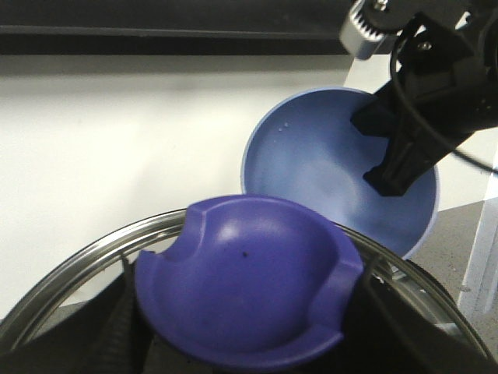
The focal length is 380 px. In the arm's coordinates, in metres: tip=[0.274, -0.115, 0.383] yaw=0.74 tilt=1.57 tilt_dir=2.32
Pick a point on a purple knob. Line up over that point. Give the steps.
Purple knob: at (241, 300)
Going straight down, the gripper lands at: (248, 280)
Offset right in the picture ≈ -0.002 m
Offset up in the picture ≈ -0.012 m
Picture right, in the arm's axes = (cos(yaw), sin(yaw)) = (cos(0.74), sin(0.74)) = (0.738, 0.674)
Picture up, in the arm's axes = (-sin(yaw), cos(yaw)) = (-0.674, 0.738)
Move = offset right × picture right + offset up × picture up = -0.002 × (0.738, 0.674) + (-0.012) × (-0.674, 0.738) = (0.007, -0.010) m
Target = tip + move = (0.274, -0.115) + (0.007, -0.010) = (0.281, -0.125) m
Distance to move = √(0.007² + (-0.010)²) = 0.012 m
Already lined up (within 0.02 m)? 0.012 < 0.02, so yes
